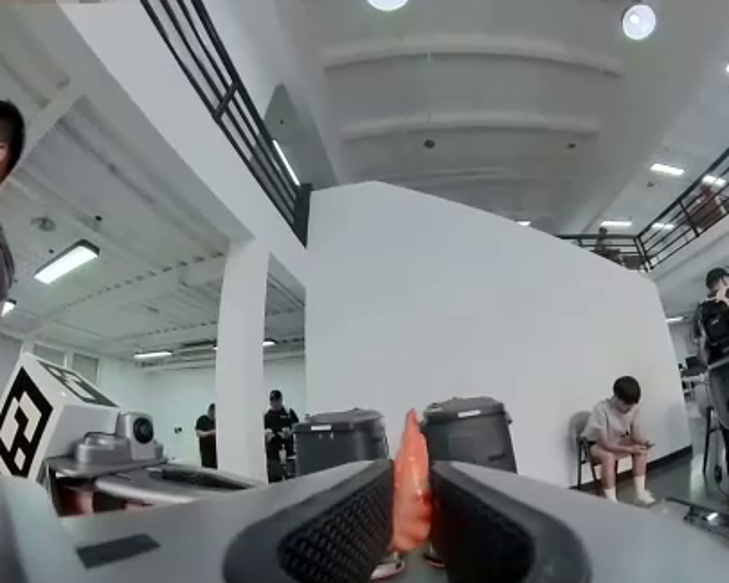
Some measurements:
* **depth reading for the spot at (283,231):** 240 cm
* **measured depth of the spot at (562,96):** 373 cm
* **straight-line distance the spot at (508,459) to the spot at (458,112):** 537 cm
